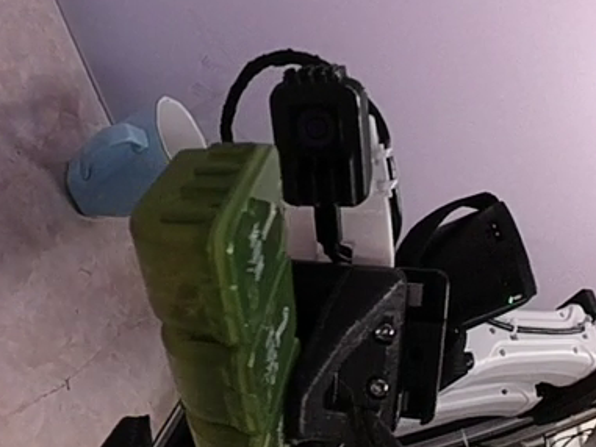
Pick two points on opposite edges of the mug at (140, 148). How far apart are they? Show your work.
Physical size ≈ 13.1 cm
Edge pixels: (75, 207), (185, 108)
Size in pixels = √((185 − 75)² + (207 − 108)²) = 148 px
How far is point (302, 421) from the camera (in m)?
0.135
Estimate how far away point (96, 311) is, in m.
0.441
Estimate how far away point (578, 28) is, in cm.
51.9
